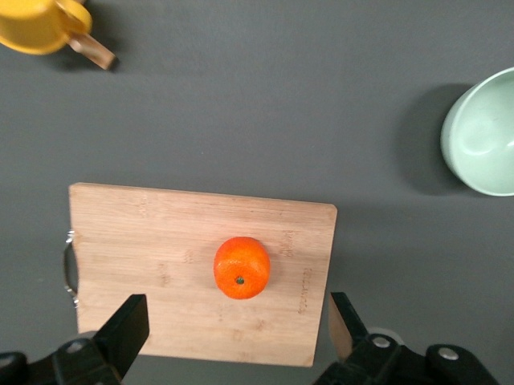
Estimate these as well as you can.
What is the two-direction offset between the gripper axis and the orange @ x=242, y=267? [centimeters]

left 0.9, down 3.4

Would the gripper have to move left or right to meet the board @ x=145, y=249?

left

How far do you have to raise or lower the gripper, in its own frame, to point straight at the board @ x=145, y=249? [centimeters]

down 2.8

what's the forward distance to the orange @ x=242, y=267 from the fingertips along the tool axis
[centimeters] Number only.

18.3

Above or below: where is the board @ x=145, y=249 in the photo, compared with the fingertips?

above

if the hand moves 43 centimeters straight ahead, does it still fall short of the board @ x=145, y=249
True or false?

false

